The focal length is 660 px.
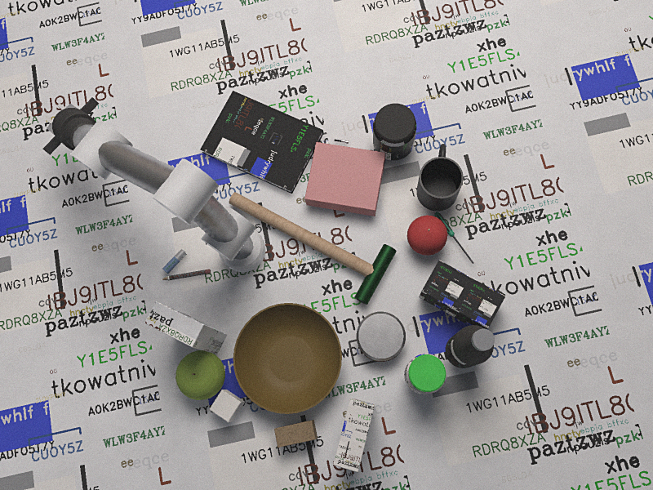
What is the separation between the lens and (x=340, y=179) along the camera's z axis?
118.8 centimetres

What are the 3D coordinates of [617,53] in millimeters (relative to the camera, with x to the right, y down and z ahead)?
(554, -365, 1248)

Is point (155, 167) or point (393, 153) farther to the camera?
point (393, 153)

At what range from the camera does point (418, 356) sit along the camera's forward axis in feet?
3.464

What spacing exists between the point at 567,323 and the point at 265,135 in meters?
0.645

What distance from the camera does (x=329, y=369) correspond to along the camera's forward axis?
1.130m

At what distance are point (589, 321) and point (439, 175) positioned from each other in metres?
0.368

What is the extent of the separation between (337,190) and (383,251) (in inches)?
5.43

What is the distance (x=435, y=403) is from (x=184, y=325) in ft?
1.469

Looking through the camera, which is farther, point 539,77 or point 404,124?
point 539,77

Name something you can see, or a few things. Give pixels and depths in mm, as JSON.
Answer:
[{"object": "pen", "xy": [187, 274], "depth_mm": 1202}, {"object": "can", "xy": [380, 336], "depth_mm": 1125}, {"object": "jar", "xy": [425, 374], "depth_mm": 1031}, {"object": "box", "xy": [345, 179], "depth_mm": 1187}]

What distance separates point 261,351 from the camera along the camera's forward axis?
116.1 cm

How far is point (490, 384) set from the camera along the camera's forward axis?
112.8 cm

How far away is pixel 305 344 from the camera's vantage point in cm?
116.2

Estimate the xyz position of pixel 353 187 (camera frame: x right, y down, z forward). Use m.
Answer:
(0.049, -0.104, 1.183)

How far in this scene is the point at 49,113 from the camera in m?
1.306

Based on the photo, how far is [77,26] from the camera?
53.01 inches

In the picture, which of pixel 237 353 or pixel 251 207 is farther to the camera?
pixel 251 207
